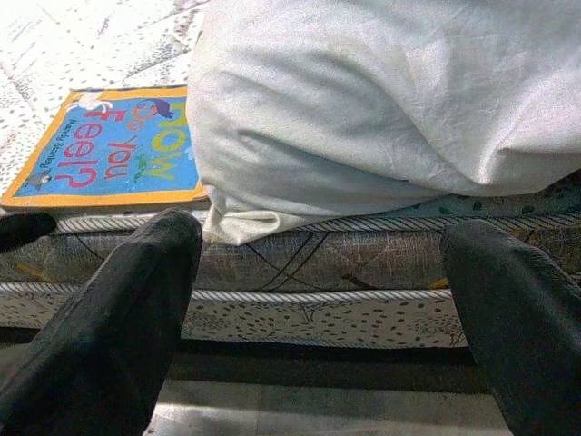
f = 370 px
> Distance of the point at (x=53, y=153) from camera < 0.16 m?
No.
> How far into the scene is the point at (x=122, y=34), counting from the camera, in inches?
20.5 in.
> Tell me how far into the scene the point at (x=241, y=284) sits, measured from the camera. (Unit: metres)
0.312 m.
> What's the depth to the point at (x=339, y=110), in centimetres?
20.6 cm.
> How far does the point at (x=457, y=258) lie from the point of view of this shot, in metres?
0.093 m.
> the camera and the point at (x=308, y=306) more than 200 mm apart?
Yes.
